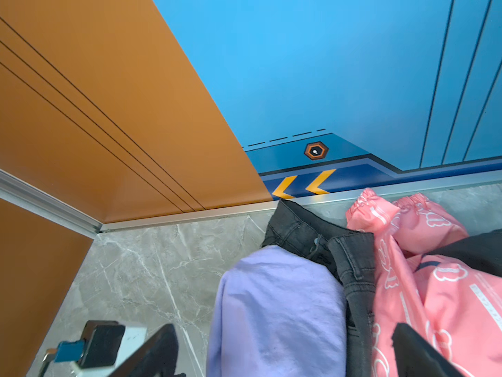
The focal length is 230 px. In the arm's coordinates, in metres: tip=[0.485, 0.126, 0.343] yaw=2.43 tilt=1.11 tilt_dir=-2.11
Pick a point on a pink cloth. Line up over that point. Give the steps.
Pink cloth: pixel (464, 306)
Spot straight below the gripper: (347, 362)
Gap right in the picture ≈ 0.122 m
Gap up in the picture ≈ 0.038 m
Picture right, in the arm's axes = (cos(yaw), sin(yaw)) = (cos(2.43), sin(2.43)) = (-0.757, 0.653)
Picture up, in the arm's axes = (-sin(yaw), cos(yaw)) = (-0.653, -0.757)
Move = gap right * picture right + gap up * picture up = 0.122 * (-0.757, 0.653) + 0.038 * (-0.653, -0.757) = (-0.117, 0.051) m
Goal = tip + move = (0.485, 0.126) + (-0.117, 0.051) = (0.368, 0.177) m
Length of the move = sqrt((-0.117)^2 + 0.051^2) = 0.128 m
Lined up already (within 0.02 m)? 0.128 >= 0.02, so no
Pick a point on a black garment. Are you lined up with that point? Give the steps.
Black garment: pixel (352, 259)
Spot straight below the gripper: (347, 362)
Gap right in the picture ≈ 0.026 m
Gap up in the picture ≈ 0.109 m
Picture right, in the arm's axes = (cos(yaw), sin(yaw)) = (cos(2.43), sin(2.43)) = (-0.757, 0.653)
Picture up, in the arm's axes = (-sin(yaw), cos(yaw)) = (-0.653, -0.757)
Move = gap right * picture right + gap up * picture up = 0.026 * (-0.757, 0.653) + 0.109 * (-0.653, -0.757) = (-0.091, -0.066) m
Goal = tip + move = (0.485, 0.126) + (-0.091, -0.066) = (0.394, 0.060) m
Length of the move = sqrt((-0.091)^2 + (-0.066)^2) = 0.112 m
Lined up (within 0.02 m)? 0.112 >= 0.02, so no
